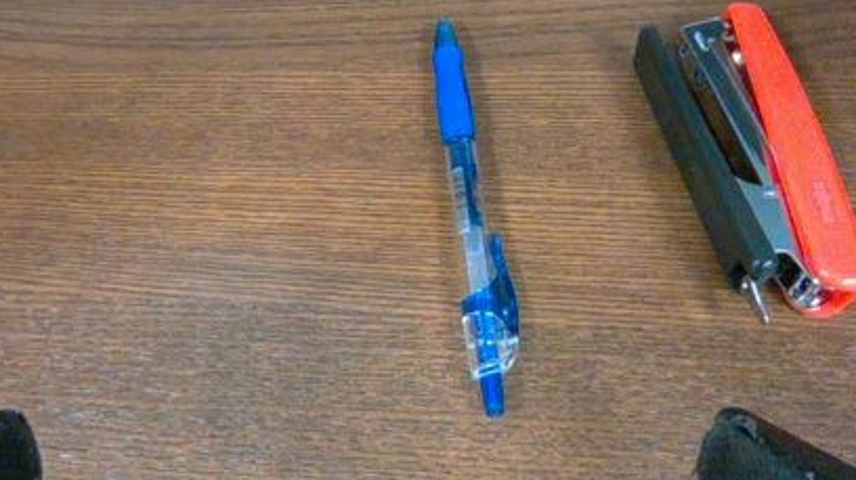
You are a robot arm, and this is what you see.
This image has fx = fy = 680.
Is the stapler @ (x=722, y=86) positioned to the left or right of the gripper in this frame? Right.
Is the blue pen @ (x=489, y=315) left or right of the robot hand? Right.
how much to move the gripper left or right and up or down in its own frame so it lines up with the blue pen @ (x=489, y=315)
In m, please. Right by 0.032 m, down by 0.041 m.
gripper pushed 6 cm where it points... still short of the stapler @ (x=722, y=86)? Yes.
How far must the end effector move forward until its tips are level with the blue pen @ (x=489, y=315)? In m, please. 0.088 m.
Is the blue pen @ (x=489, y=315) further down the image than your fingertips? No.
